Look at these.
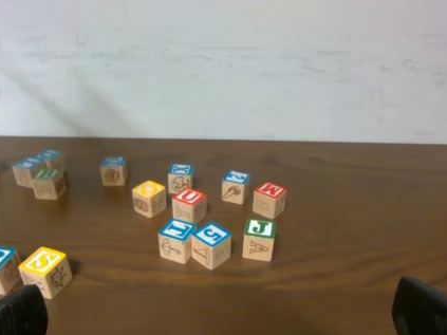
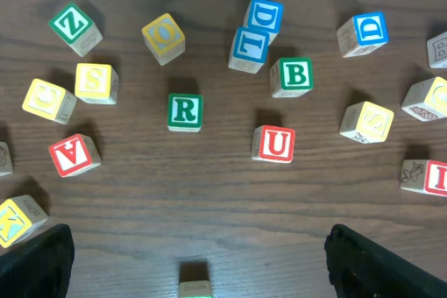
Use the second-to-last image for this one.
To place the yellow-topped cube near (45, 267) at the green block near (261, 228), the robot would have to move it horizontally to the right in the image.
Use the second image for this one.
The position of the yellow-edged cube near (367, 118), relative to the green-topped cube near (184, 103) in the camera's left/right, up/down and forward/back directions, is 16.6cm to the right, 1.2cm down and 0.7cm forward.
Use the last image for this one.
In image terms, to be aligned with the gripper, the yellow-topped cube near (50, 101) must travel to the right.
